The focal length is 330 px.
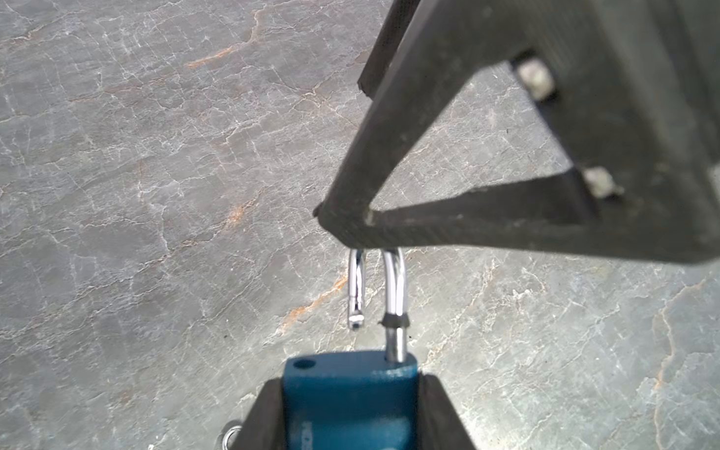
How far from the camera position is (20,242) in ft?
0.849

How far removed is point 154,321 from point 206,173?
0.420 feet

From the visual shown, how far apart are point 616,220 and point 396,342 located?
5.4 cm

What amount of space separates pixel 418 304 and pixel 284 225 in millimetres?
140

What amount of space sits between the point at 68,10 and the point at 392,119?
0.459 metres

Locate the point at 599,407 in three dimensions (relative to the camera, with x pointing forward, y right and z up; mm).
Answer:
(311, 211, -151)

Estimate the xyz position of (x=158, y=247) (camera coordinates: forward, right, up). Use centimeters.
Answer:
(27.9, -17.4, -1.7)

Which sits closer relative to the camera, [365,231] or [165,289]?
[365,231]

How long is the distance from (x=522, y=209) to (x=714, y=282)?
46.6 cm

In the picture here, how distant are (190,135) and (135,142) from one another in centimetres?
4.9

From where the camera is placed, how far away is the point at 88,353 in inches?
9.70

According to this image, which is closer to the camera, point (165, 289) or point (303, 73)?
point (165, 289)

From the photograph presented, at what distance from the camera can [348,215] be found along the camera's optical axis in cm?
8.9

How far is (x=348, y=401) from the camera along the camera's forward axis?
8.0cm

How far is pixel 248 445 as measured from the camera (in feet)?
0.214

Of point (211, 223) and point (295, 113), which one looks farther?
point (295, 113)

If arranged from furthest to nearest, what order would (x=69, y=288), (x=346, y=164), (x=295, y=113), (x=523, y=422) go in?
(x=295, y=113) → (x=523, y=422) → (x=69, y=288) → (x=346, y=164)

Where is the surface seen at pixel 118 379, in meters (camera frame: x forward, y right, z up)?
(0.246, -0.182, -0.108)

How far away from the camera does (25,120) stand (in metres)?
0.288

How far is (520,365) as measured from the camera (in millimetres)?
309

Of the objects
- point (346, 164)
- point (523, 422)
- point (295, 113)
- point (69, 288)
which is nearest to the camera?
point (346, 164)

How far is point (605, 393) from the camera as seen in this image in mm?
317

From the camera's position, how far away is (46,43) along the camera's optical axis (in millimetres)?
314
